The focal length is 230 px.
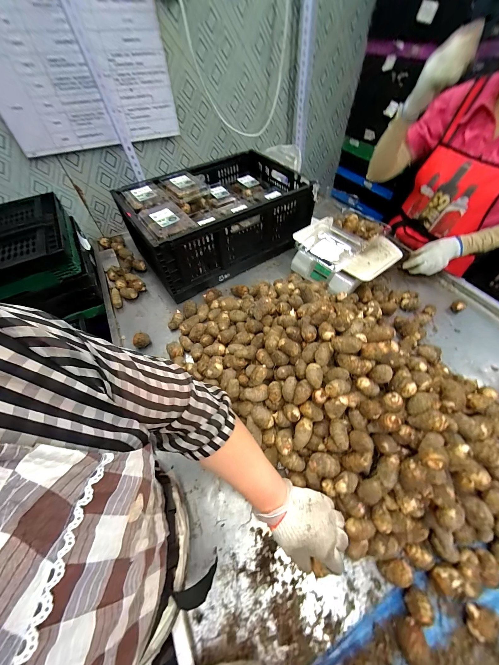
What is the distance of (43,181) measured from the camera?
2.636 feet

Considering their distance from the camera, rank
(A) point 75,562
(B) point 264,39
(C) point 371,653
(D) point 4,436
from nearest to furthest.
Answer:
(D) point 4,436, (A) point 75,562, (C) point 371,653, (B) point 264,39

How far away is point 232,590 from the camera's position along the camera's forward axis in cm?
40.0

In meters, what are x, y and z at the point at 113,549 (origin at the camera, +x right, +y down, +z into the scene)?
(-0.114, 0.182, 0.196)

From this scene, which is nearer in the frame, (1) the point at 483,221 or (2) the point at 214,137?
(1) the point at 483,221

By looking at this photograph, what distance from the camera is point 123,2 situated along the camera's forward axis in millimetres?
577

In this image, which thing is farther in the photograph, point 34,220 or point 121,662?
point 34,220

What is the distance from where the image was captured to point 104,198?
3.048 ft

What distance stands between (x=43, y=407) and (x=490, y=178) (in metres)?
0.999

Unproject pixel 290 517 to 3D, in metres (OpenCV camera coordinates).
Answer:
(0.062, 0.282, 0.356)

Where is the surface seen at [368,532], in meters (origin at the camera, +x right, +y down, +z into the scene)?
(0.204, 0.342, 0.399)

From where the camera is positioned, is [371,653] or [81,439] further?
[371,653]

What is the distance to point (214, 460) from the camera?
0.337 metres

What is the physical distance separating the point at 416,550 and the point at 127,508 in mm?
491

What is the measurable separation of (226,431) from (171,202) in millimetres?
732

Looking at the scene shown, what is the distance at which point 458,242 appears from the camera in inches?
28.09

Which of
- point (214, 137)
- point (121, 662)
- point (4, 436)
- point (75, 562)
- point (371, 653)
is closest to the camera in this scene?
point (4, 436)

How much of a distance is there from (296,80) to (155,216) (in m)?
0.747

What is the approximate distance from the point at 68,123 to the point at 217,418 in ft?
3.354

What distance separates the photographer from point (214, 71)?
0.750 meters

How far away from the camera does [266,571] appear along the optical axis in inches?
16.20

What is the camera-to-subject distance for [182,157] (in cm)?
95.6

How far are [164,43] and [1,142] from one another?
0.582 m
